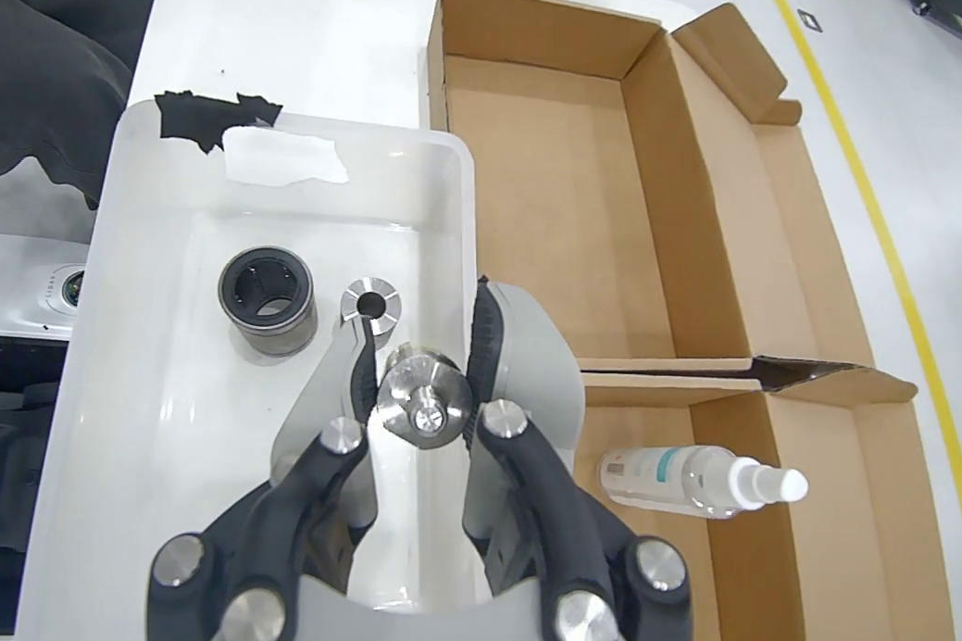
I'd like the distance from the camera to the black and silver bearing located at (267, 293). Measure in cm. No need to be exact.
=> 30
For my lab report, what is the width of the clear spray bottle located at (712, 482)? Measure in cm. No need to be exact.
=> 4
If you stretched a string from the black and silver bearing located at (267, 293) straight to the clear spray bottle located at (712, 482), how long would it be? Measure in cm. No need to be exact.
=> 29
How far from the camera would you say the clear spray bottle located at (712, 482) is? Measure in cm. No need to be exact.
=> 23
